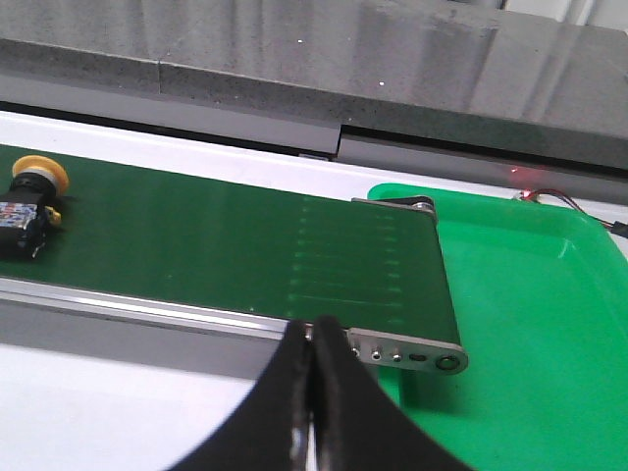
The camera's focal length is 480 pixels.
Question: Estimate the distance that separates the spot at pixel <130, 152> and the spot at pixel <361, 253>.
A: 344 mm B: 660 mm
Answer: A

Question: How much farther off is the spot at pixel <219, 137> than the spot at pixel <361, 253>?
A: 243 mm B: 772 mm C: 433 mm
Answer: A

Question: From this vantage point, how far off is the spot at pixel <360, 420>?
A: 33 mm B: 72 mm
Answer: B

